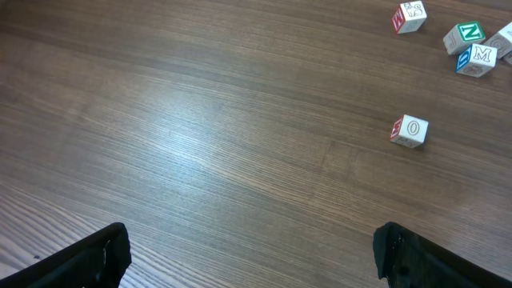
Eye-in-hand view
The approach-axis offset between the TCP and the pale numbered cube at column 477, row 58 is 29.9 centimetres.
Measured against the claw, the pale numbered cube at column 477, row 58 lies right.
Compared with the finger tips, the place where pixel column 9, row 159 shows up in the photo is higher.
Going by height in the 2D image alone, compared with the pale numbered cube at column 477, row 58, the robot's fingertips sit lower.
